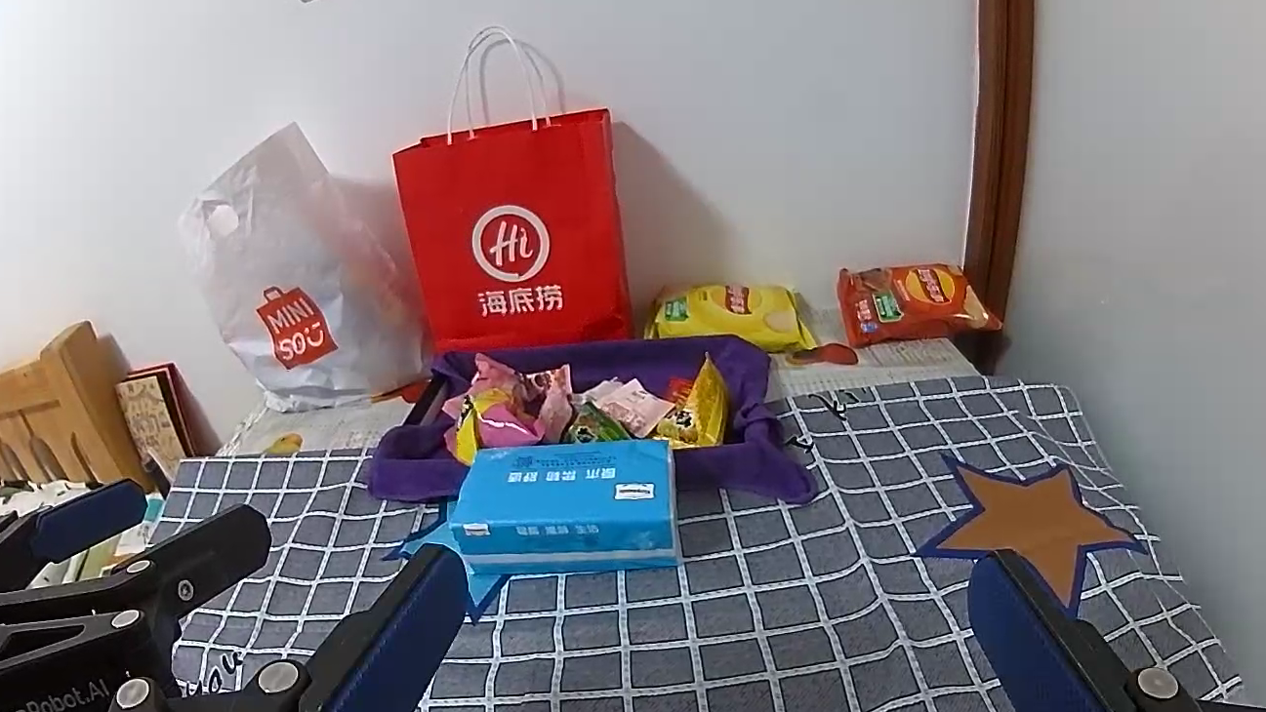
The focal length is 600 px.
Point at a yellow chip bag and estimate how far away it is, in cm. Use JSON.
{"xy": [763, 317], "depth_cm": 68.4}
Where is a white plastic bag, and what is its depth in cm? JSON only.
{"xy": [303, 291], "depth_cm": 52.9}
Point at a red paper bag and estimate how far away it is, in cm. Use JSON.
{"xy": [509, 211], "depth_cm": 57.0}
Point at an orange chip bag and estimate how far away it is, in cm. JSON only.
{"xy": [888, 303], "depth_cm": 70.2}
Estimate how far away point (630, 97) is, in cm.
61.9
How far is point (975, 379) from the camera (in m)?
0.597
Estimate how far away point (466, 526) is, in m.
0.373
